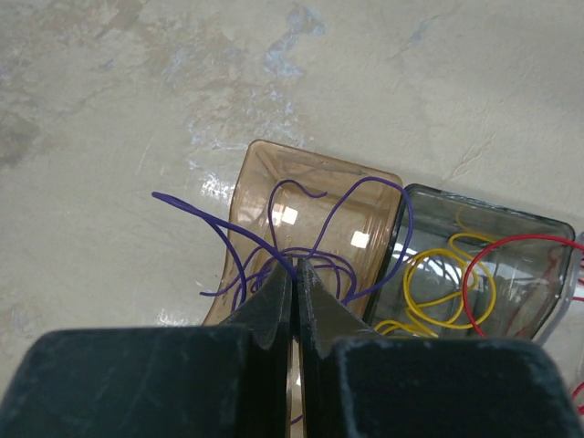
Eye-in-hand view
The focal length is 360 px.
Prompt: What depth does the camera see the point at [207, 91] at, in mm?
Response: Roughly 264 mm from the viewpoint.

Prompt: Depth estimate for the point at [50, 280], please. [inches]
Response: The point at [50, 280] sits about 10.2 in away.

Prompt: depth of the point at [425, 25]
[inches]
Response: It's 9.9 in away.

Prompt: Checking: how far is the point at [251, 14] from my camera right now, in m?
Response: The depth is 0.268 m.

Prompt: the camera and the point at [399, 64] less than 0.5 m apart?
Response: Yes.

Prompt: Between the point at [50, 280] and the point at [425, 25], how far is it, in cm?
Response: approx 32.6 cm

